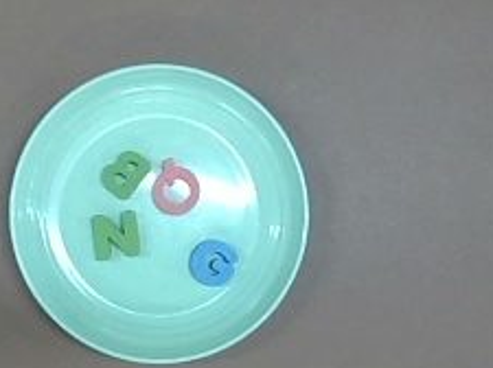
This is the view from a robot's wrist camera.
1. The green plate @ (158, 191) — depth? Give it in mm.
579 mm
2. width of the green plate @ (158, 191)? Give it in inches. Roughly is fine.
8 in
